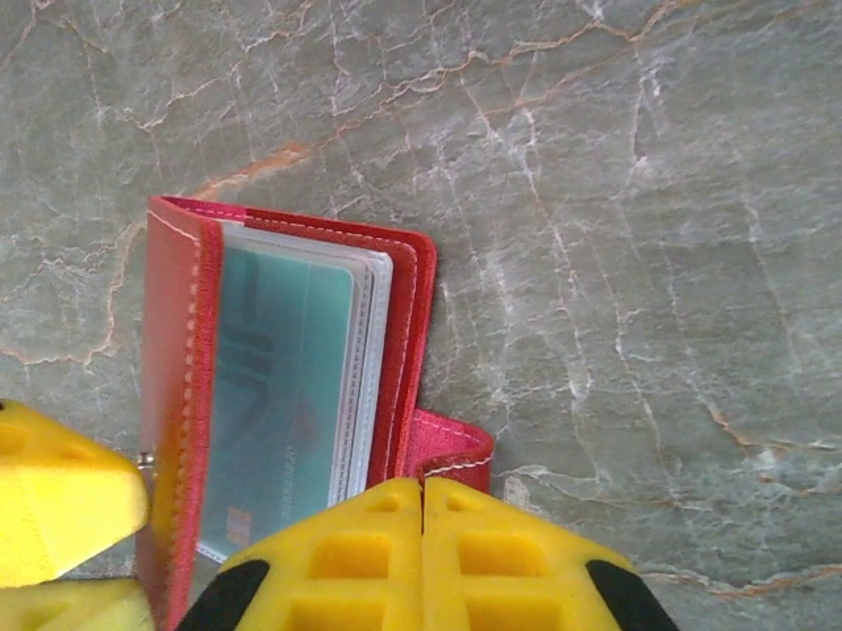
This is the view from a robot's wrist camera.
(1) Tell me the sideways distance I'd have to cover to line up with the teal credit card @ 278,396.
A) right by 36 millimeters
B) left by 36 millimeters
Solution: B
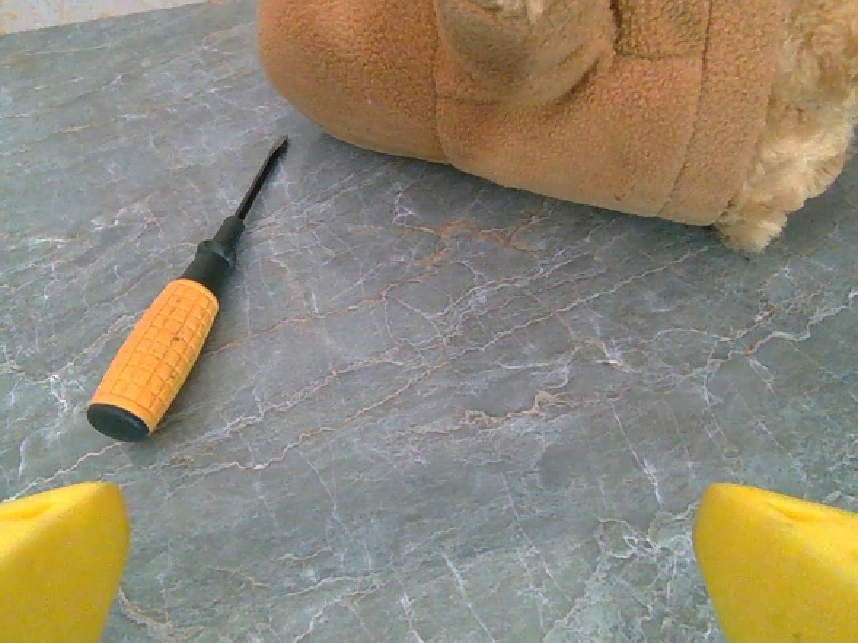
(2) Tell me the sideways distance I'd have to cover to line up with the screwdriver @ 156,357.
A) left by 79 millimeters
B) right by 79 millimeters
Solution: A
